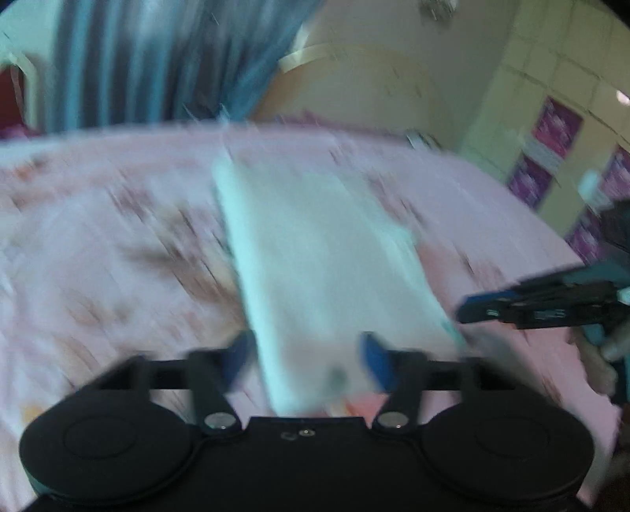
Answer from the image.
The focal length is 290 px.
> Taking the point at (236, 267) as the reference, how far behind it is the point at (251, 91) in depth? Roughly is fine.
112 cm
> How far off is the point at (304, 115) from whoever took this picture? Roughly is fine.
166 cm
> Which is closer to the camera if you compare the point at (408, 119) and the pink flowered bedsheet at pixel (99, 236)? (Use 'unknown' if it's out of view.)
The pink flowered bedsheet at pixel (99, 236)
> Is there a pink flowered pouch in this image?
No
